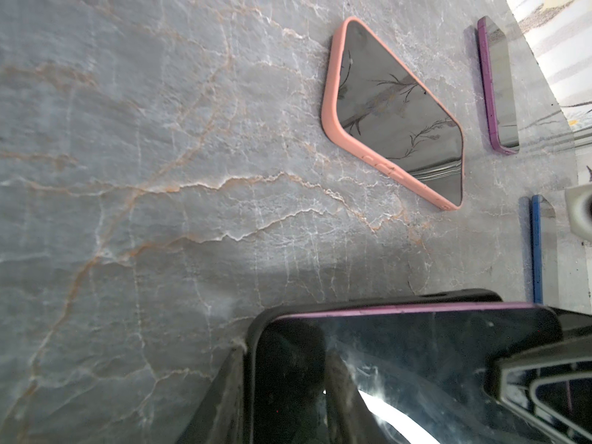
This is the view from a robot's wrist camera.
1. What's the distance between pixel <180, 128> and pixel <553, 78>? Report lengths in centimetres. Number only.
77.1
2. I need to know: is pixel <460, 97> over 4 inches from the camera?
yes
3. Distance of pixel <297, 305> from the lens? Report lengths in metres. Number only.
0.118
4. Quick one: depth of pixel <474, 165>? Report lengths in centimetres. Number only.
25.6
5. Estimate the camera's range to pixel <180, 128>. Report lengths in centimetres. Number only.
9.5
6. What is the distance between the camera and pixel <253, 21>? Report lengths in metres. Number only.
0.120
